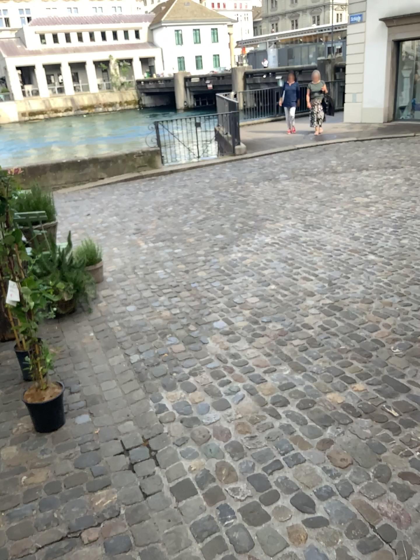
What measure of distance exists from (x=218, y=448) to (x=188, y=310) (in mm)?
1559

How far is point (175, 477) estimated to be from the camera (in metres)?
2.01

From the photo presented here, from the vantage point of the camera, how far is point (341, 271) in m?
4.01

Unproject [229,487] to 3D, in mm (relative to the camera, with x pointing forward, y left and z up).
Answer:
(1914, -84, -875)

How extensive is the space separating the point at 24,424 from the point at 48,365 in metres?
0.36

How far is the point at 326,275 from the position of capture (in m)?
3.96

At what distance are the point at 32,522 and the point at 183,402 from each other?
91 centimetres

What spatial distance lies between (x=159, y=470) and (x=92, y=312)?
1.98 m

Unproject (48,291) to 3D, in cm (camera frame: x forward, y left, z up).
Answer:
(239, 82, -9)

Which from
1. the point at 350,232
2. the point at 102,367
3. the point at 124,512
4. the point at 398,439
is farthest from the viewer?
the point at 350,232

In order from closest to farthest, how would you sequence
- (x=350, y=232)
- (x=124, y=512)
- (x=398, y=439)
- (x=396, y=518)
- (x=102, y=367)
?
(x=396, y=518) < (x=124, y=512) < (x=398, y=439) < (x=102, y=367) < (x=350, y=232)

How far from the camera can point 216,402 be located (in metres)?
2.45

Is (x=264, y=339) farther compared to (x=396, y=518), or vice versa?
(x=264, y=339)

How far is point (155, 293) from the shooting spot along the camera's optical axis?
399 centimetres

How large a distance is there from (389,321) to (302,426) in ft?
4.05

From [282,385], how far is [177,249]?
266 centimetres

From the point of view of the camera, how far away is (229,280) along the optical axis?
4098 mm

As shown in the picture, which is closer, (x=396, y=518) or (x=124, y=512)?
(x=396, y=518)

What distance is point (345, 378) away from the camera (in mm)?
2555

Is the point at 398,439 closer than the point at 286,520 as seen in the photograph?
No

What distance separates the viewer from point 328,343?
115 inches

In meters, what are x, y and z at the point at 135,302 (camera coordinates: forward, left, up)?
(3.87, 0.61, -0.23)

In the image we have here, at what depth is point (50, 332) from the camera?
342 centimetres
